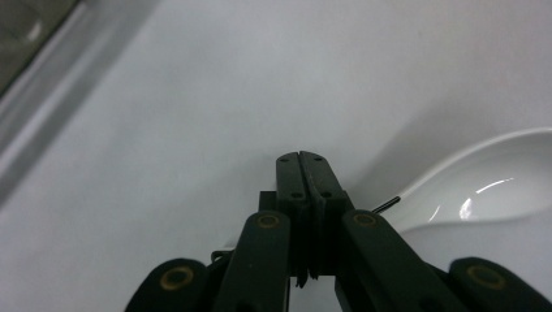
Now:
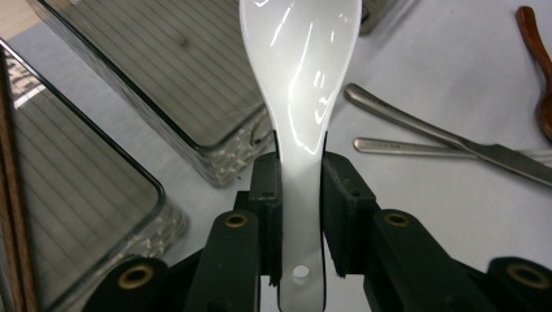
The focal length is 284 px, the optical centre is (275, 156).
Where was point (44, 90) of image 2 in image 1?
out of view
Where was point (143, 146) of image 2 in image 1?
out of view
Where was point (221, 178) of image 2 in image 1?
out of view
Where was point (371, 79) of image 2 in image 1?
out of view
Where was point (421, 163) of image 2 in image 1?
out of view
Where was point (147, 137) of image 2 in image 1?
out of view
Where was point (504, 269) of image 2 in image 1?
on the gripper
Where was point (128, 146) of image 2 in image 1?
out of view
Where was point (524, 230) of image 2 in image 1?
out of view
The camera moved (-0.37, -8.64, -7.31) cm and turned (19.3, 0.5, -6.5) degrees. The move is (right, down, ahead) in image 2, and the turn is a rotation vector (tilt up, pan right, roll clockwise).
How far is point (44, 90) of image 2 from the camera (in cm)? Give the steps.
Match in image 1: out of view, so can't triangulate
Depth by eye ≈ 23.2 cm
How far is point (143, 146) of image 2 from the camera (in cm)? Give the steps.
Match in image 1: out of view, so can't triangulate
Depth by eye ≈ 22.3 cm
